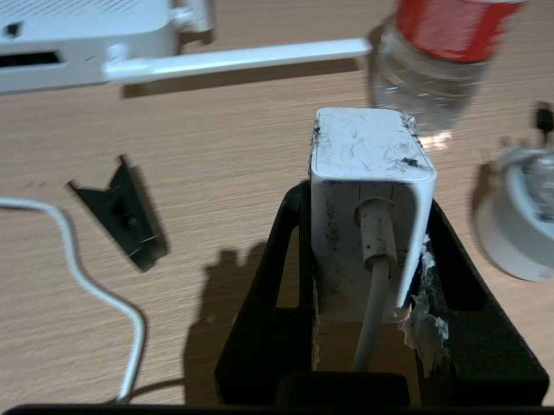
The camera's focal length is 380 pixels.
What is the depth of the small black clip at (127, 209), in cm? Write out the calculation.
Actual span ≈ 2.5 cm
Endpoints: (105, 228), (146, 194)
Apparent span = √((146 - 105)² + (228 - 194)²) = 53 px
Distance = focal length · actual span / apparent span = 380 · 2.5 / 53 = 17.9 cm
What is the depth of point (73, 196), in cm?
20.1
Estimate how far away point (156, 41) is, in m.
0.234
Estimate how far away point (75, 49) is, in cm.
21.7
